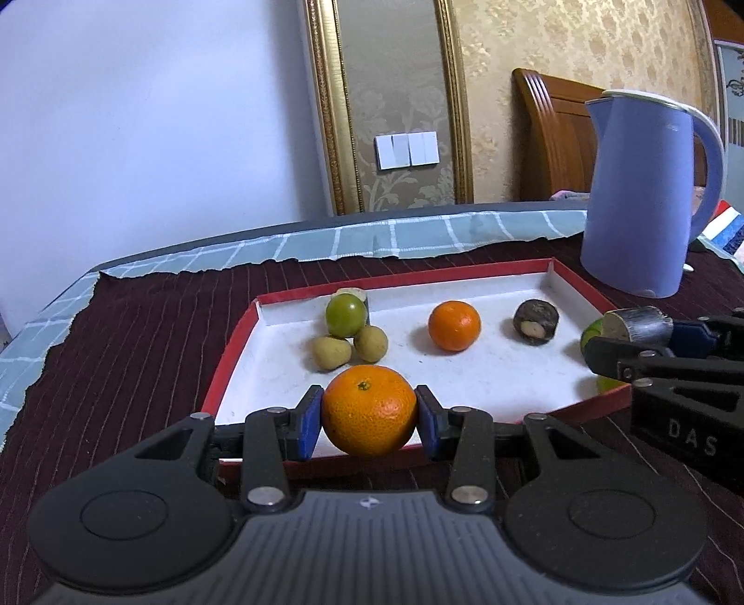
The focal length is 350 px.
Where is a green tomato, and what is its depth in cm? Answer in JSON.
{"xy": [344, 312], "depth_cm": 26.4}
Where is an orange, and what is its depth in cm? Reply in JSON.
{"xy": [368, 408], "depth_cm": 12.7}
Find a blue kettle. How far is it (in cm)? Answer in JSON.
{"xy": [641, 223], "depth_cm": 28.5}
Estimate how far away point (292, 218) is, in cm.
93.7
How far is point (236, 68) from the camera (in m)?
0.698
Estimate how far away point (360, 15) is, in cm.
64.6
